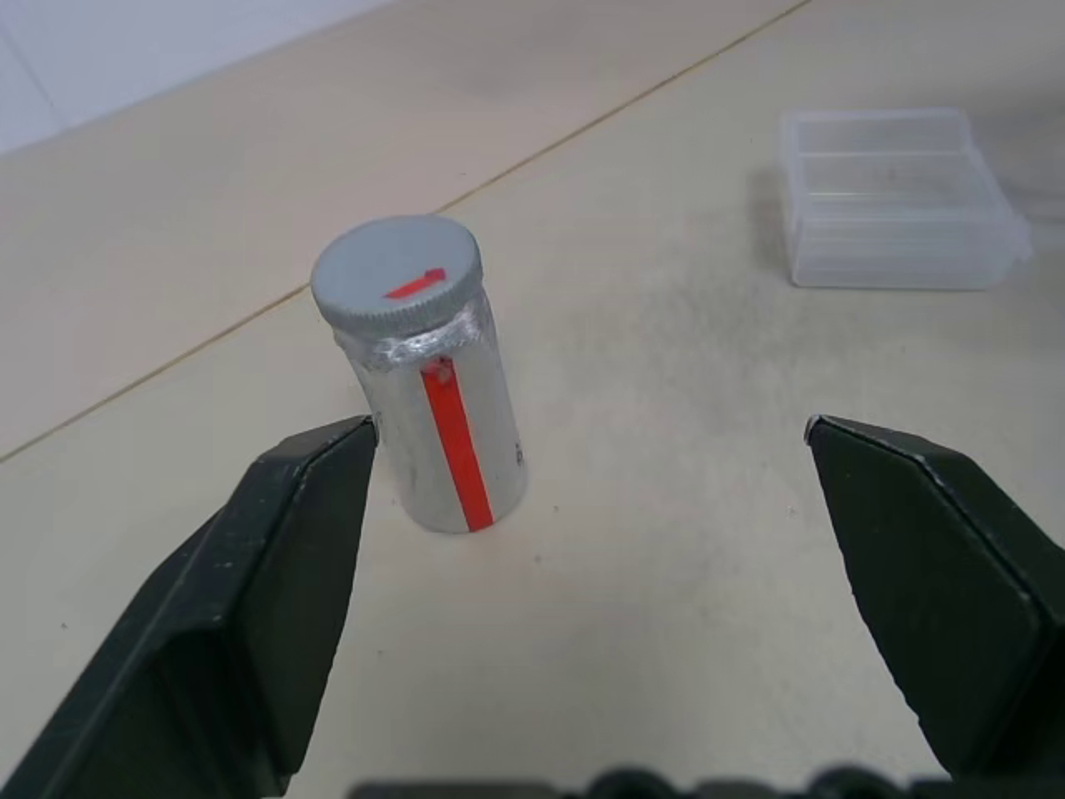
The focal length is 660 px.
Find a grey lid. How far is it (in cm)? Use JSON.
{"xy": [396, 277], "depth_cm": 18.5}
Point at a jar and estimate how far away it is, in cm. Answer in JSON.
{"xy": [445, 436], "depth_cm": 21.0}
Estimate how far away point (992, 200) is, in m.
0.311
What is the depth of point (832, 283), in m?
0.310
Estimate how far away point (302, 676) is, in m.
0.071
